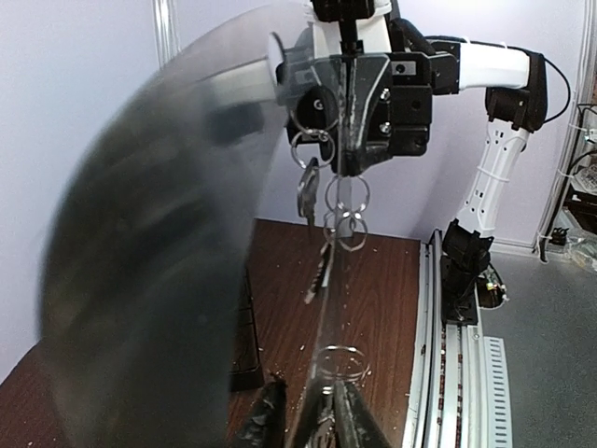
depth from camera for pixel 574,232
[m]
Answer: The camera is 0.661 m from pixel 574,232.
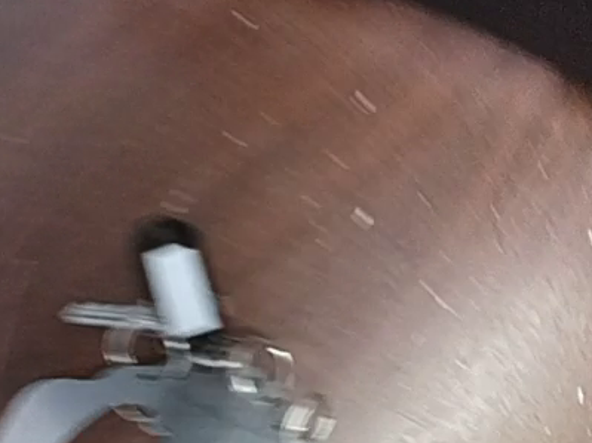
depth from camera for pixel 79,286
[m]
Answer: The camera is 0.154 m from pixel 79,286.
